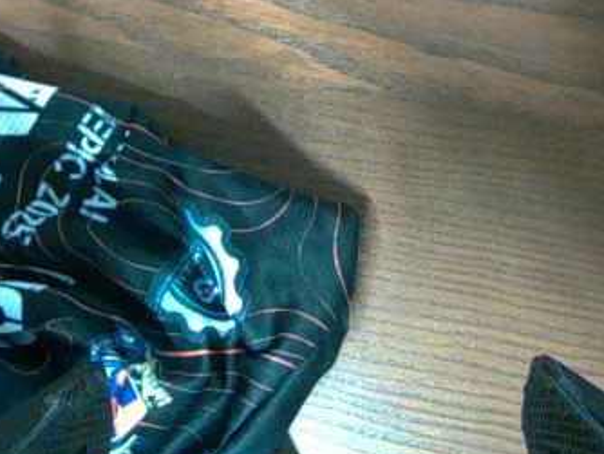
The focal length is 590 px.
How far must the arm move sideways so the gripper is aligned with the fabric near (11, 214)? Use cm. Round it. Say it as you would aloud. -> Left: eleven centimetres
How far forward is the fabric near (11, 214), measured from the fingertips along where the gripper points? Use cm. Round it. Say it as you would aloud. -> Twelve centimetres
